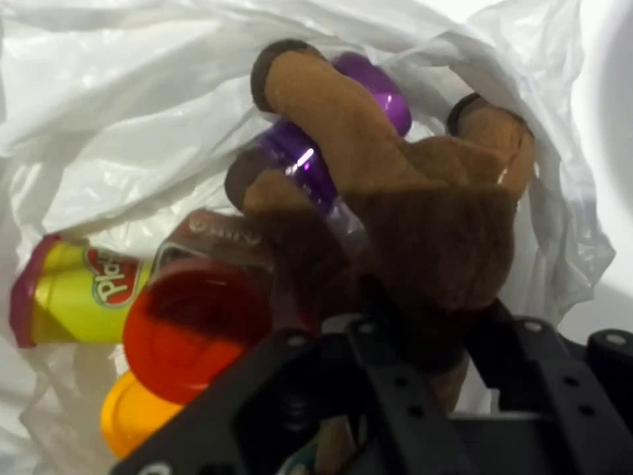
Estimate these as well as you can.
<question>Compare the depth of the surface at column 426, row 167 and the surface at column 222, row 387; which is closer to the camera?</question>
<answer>surface at column 222, row 387</answer>
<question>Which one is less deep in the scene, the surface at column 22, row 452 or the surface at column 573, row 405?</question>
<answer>surface at column 573, row 405</answer>
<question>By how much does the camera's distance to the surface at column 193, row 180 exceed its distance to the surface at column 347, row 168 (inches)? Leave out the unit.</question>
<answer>3.2</answer>
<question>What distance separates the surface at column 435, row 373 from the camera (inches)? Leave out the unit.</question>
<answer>5.4</answer>
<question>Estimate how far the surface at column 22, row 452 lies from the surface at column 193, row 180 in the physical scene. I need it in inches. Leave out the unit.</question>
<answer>5.0</answer>
